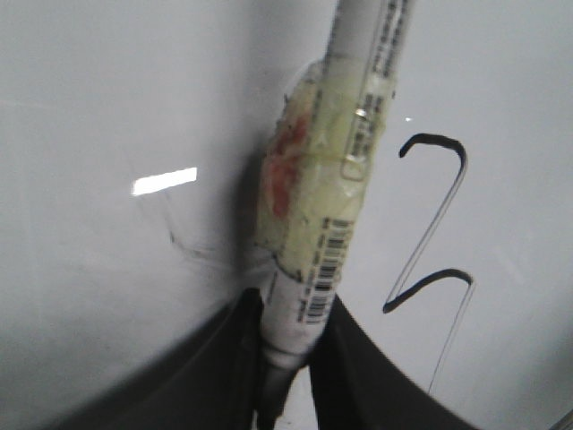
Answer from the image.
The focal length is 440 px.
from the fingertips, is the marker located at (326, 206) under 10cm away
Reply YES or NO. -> YES
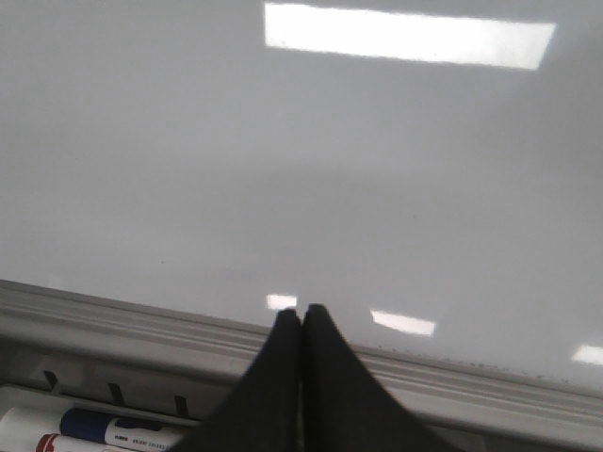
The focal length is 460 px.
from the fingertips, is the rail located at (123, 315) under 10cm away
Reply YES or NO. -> NO
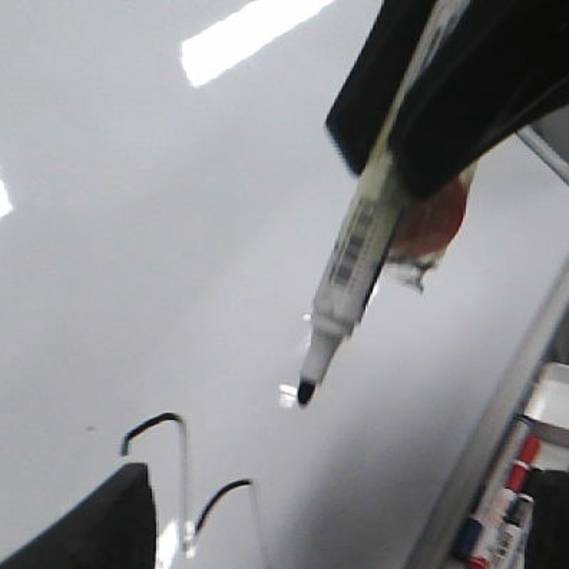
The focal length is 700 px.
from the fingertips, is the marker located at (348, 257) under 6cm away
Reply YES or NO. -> NO
